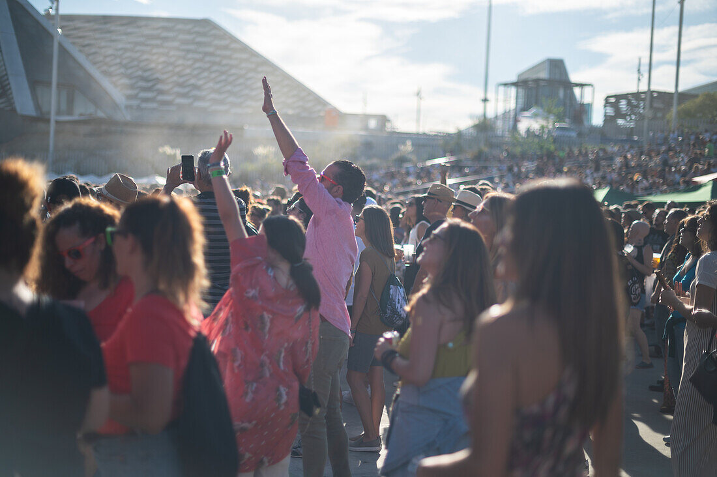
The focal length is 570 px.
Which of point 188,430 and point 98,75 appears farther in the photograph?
point 98,75

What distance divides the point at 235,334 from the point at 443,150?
43.1 meters

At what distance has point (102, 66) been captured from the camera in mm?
51844

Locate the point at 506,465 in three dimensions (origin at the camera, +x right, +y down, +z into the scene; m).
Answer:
(0.40, 0.61, 1.52)

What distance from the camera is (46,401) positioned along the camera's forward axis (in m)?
1.79

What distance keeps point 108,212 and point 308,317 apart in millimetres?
994

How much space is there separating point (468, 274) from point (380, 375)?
256cm

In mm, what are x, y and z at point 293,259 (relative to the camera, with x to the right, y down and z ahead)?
(-297, 97, 2590)

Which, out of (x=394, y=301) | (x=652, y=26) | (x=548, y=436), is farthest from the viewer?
(x=652, y=26)

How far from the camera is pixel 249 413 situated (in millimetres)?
2455

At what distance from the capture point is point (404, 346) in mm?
2387

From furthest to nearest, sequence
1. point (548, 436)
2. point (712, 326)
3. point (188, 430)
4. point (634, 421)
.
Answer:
1. point (634, 421)
2. point (712, 326)
3. point (188, 430)
4. point (548, 436)

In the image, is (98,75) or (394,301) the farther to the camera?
(98,75)

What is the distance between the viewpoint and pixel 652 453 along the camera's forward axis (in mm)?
4812

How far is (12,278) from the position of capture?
1.78 meters

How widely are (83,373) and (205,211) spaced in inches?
68.9

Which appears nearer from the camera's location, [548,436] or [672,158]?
[548,436]

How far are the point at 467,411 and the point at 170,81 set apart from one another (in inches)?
2226

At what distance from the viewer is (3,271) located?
1776 millimetres

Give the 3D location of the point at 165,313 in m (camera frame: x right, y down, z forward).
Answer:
(-0.63, 0.24, 1.85)

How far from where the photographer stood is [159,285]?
6.20 ft

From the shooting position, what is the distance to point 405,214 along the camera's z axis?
9.33m

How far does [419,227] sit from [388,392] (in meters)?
1.89
